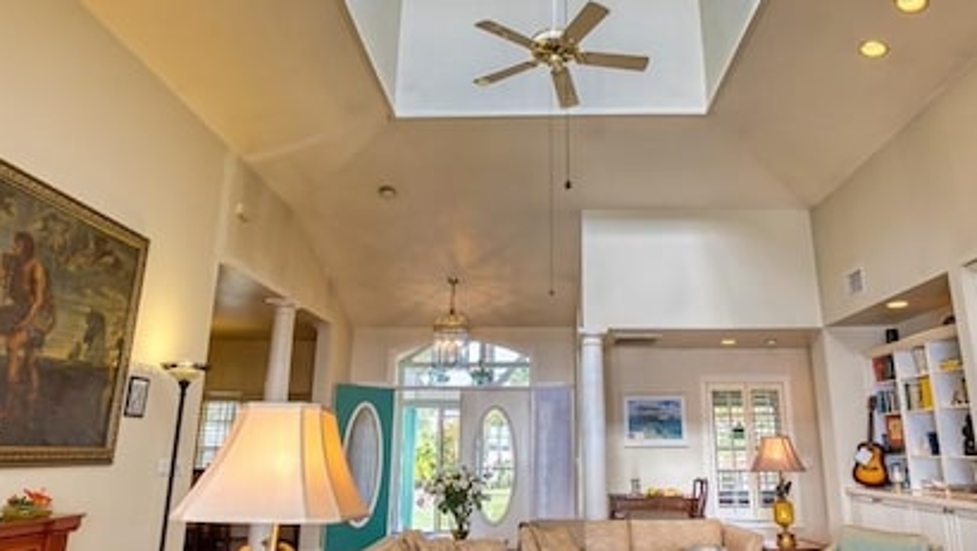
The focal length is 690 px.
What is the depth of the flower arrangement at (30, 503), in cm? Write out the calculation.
Edge pixels: (1, 509), (52, 506)
Actual size: about 24.7 cm
Size in pixels = sqrt((52 - 1)^2 + (509 - 506)^2) = 51 px
Depth = focal length * actual size / size in pixels = 690 * 24.7 / 51 = 334.2 cm
